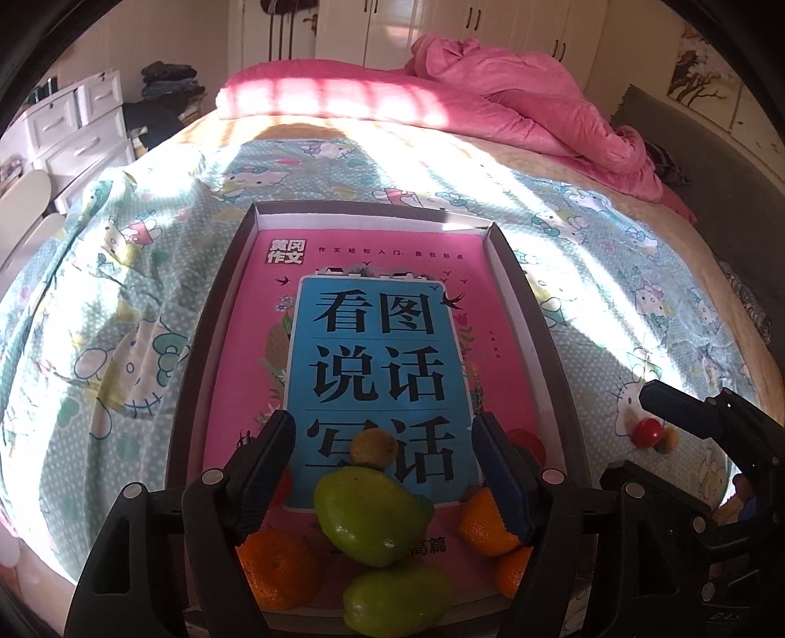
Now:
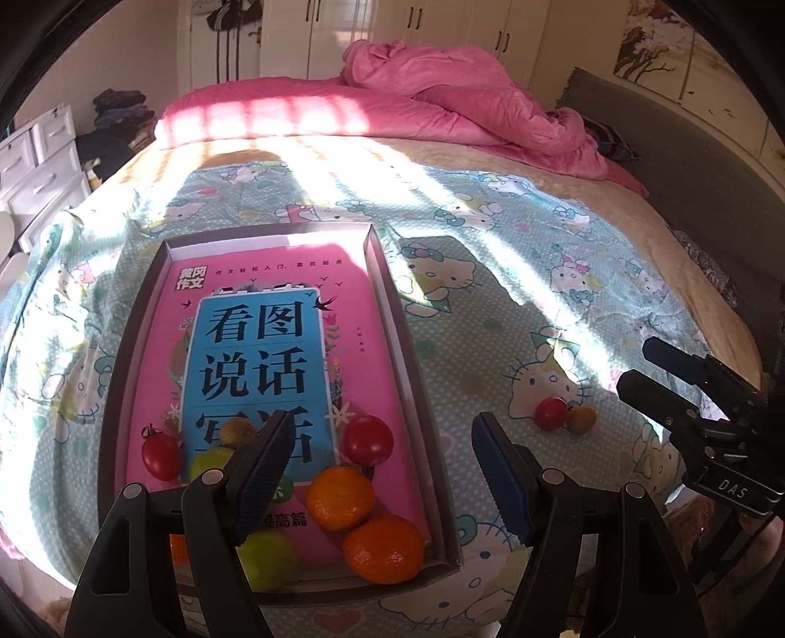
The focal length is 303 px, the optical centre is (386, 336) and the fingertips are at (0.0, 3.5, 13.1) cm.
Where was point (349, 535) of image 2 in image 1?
[503, 560]
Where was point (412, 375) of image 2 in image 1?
[554, 388]
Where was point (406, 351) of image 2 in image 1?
[547, 361]
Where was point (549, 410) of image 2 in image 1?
[647, 429]
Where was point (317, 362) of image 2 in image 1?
[455, 366]
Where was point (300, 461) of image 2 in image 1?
[441, 479]
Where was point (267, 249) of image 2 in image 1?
[378, 231]
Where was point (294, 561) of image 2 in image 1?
[446, 592]
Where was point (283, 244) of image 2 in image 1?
[397, 228]
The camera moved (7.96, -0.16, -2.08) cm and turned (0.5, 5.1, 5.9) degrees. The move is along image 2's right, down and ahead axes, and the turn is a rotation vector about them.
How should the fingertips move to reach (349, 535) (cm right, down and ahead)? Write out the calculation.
In image 1: (503, 560)
Lens distortion: too large to triangulate
Depth by eye ~ 13.1 cm
Right of the camera ~ -1.9 cm
Down from the camera ~ 10.3 cm
From the fingertips = (right, down, depth) - fingertips = (-1.9, 10.3, 13.1) - (0.0, 3.5, 13.1) = (-1.9, 6.8, 0.0) cm
Between the fingers? no
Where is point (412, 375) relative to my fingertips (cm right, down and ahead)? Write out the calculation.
In image 1: (554, 388)
Lens distortion: too large to triangulate
Depth by eye ~ 20.1 cm
Right of the camera = (x - centre x) * depth / focal length = (412 - 386) * 20.1 / 303 = 1.7 cm
Down from the camera = (y - centre y) * depth / focal length = (375 - 336) * 20.1 / 303 = 2.6 cm
From the fingertips = (right, down, depth) - fingertips = (1.7, 2.6, 20.1) - (0.0, 3.5, 13.1) = (1.7, -0.9, 7.0) cm
Between the fingers? no
